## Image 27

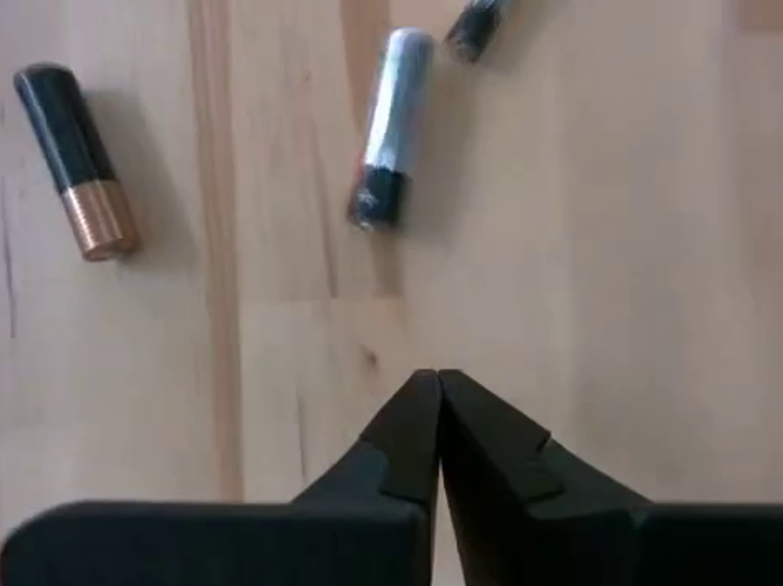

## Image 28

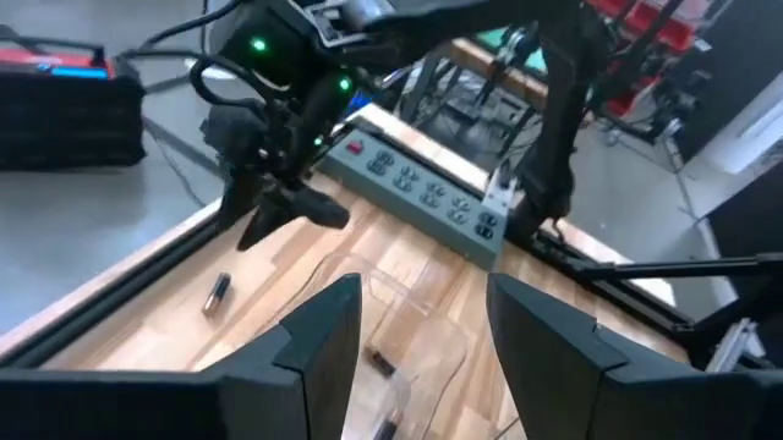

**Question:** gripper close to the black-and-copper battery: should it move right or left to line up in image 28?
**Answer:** Left.

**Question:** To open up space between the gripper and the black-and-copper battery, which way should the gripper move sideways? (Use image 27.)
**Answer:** Right.

